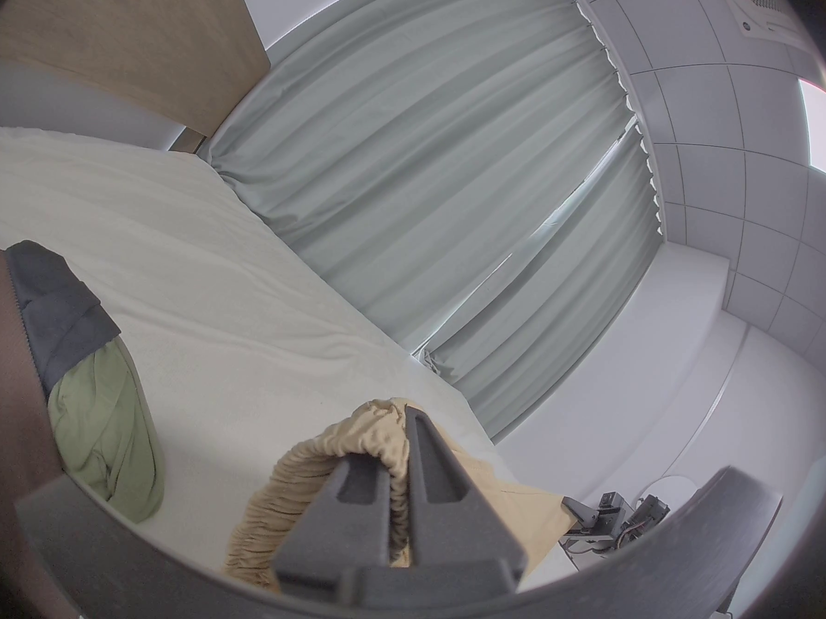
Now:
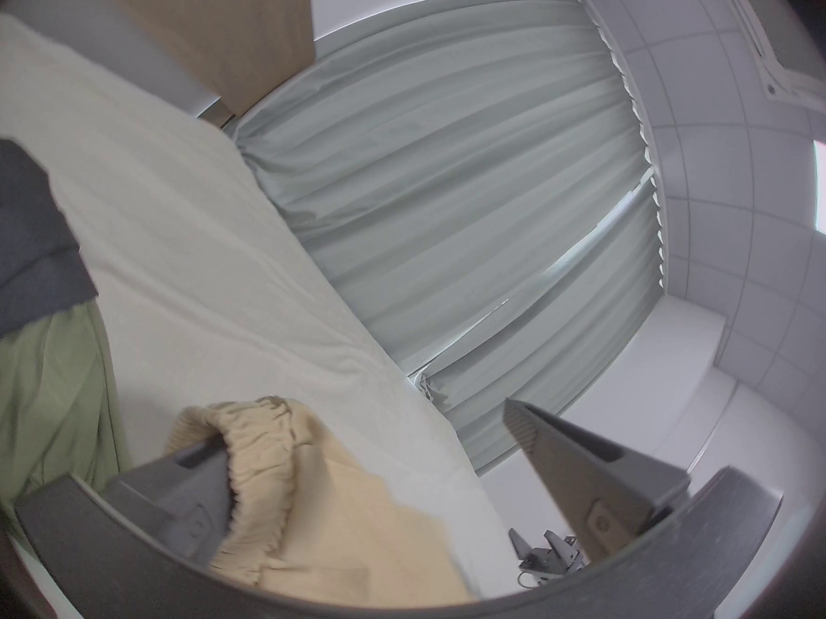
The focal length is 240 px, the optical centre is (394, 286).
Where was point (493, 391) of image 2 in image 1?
[498, 357]
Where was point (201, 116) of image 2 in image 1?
[173, 148]
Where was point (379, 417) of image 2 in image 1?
[372, 394]
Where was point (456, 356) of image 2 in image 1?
[456, 328]
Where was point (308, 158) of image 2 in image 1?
[280, 164]
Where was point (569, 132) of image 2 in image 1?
[539, 90]
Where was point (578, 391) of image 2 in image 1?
[586, 348]
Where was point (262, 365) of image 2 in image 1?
[253, 361]
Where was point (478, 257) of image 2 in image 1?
[462, 230]
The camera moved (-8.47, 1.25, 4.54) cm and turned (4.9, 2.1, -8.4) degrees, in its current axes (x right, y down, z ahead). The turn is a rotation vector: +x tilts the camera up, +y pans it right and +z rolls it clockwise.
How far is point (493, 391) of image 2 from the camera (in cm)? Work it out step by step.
Match in image 1: (498, 357)
Lens distortion: too large to triangulate
Depth ≈ 144.5 cm
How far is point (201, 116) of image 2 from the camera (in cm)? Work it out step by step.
Match in image 1: (173, 148)
Lens distortion: too large to triangulate
Depth ≈ 62.3 cm
